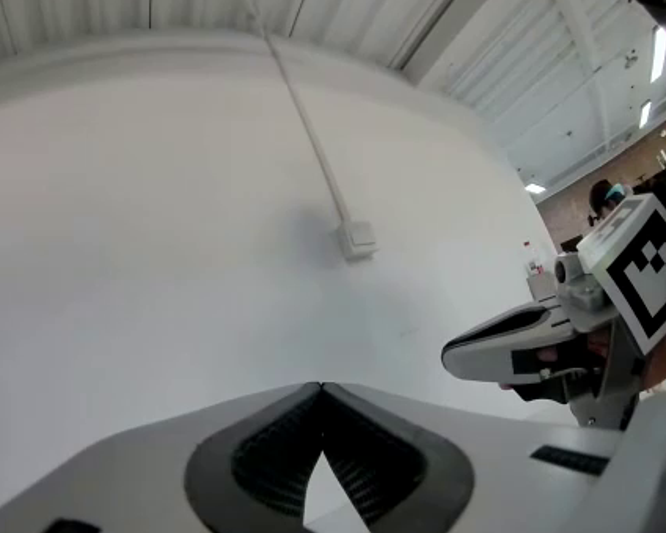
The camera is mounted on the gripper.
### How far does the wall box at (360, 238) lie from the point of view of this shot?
About 57.9 cm.

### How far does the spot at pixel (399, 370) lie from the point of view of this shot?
About 54.7 cm.

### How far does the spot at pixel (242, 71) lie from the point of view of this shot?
About 70.9 cm.

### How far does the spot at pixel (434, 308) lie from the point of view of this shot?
About 66.5 cm.

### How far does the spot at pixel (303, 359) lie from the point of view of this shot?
About 46.4 cm.

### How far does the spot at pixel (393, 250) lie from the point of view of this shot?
About 67.3 cm.

